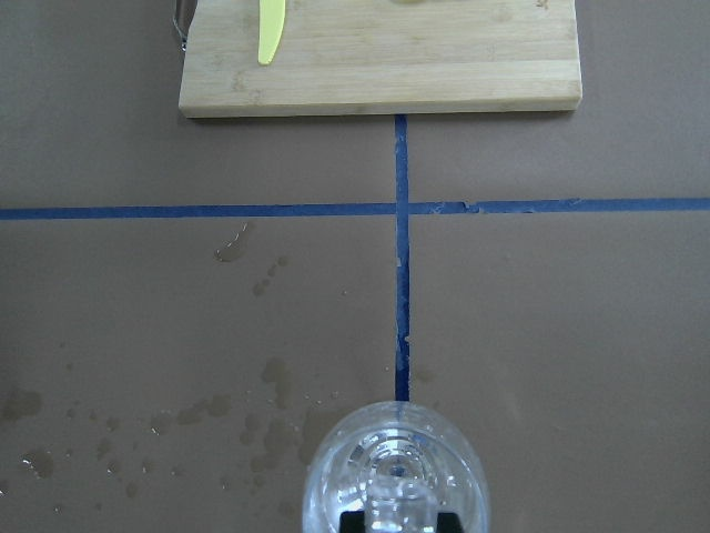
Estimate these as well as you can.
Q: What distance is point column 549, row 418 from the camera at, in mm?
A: 362
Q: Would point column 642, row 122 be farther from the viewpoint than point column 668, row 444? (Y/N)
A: Y
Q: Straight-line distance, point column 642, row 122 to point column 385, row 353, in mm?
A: 275
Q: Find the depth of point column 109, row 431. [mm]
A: 387
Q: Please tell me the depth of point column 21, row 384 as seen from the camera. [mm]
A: 402
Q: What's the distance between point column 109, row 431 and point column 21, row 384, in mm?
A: 84
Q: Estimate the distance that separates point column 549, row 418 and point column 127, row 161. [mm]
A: 397
